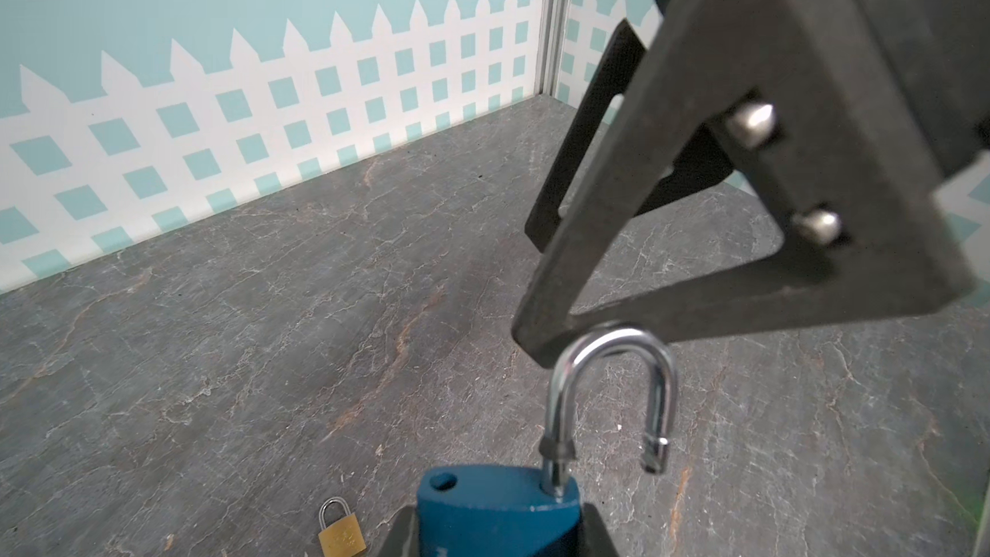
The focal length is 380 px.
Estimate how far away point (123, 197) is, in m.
0.440
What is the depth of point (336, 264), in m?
0.426
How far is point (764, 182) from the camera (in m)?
0.070
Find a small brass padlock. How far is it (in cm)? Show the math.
Position in the image: (342, 535)
Edges: (319, 538), (359, 526)
Size in the image = √((359 - 319)² + (538 - 526)²) = 42 px
Actual size ≈ 2.6 cm
Distance = focal length · actual size / size in the image = 380 · 2.6 / 42 = 23.5 cm
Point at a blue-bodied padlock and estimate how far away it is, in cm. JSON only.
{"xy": [498, 514], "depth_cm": 8.4}
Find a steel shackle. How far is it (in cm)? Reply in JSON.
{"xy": [608, 340], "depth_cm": 8.8}
